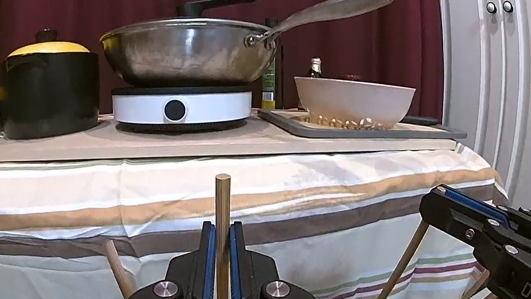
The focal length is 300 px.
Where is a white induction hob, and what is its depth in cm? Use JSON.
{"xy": [162, 110], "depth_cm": 42.0}
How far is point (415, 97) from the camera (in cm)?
74.9
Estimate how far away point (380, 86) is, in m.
0.388
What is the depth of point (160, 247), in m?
0.329
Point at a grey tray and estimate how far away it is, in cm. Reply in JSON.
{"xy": [322, 132], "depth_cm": 43.0}
